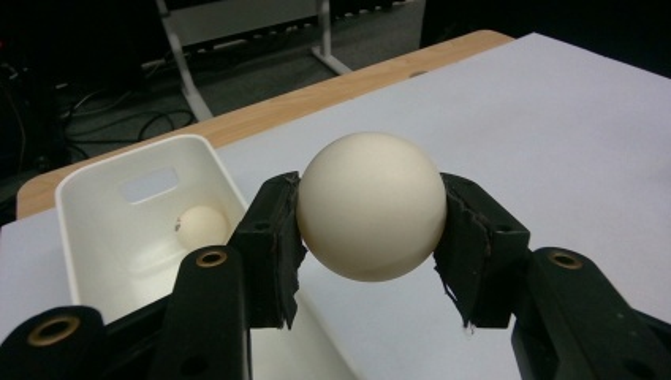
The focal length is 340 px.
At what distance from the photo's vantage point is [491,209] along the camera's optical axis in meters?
0.081

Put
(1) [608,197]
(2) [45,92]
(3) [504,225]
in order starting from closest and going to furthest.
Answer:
(3) [504,225] < (1) [608,197] < (2) [45,92]

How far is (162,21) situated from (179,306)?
1665 millimetres

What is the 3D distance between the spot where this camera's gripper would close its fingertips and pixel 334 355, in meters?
0.078

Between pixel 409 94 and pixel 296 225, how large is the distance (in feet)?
1.378

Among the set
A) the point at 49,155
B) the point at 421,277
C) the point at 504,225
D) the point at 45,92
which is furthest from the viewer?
the point at 45,92

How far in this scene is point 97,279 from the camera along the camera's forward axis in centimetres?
21.0

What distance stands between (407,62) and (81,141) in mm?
1497

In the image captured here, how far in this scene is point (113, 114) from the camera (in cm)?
160.0

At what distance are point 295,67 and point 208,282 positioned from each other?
1939 millimetres

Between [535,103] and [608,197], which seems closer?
[608,197]

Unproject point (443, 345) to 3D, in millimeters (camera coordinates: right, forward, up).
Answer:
(75, 238, -108)

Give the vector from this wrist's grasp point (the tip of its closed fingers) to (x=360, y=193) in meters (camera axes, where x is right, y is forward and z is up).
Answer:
(-0.004, -0.029, 0.007)

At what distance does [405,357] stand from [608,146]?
1.125ft

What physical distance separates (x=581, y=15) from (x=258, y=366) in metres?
1.118

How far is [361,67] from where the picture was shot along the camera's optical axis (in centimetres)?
185.6

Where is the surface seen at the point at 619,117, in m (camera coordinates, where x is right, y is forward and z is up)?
(0.353, 0.423, 0.090)

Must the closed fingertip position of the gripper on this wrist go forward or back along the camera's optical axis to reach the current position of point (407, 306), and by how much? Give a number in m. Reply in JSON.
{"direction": "forward", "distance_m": 0.145}

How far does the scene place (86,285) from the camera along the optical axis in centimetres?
18.5

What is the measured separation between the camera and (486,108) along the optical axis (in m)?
0.444

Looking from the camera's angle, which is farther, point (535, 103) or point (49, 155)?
point (49, 155)

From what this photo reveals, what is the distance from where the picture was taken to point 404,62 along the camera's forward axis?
0.583 m

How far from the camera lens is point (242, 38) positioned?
2.072 m

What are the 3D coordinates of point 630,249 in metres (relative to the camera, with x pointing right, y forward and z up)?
(0.251, 0.290, -0.050)

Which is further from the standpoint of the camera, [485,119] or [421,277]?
[485,119]

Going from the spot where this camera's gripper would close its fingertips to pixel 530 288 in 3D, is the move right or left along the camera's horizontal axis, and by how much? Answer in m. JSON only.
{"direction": "right", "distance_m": 0.029}

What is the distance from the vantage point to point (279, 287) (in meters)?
0.077
